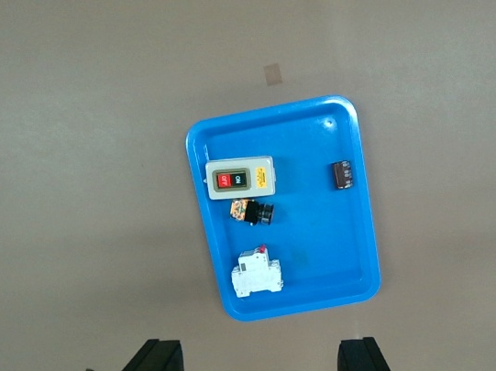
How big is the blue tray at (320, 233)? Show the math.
Actual span ~ 32.9 cm
Edges: (267, 108), (306, 310)
Apparent span = sqrt((306 - 267)**2 + (310 - 108)**2) = 206 px
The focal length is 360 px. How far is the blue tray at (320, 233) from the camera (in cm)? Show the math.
Distance = focal length * actual span / apparent span = 360 * 32.9 / 206 = 57.5 cm
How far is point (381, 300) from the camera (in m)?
0.62
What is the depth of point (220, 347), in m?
0.64
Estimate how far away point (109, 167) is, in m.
0.57
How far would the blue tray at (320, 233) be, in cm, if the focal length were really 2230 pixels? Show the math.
Distance = focal length * actual span / apparent span = 2230 * 32.9 / 206 = 356.2 cm
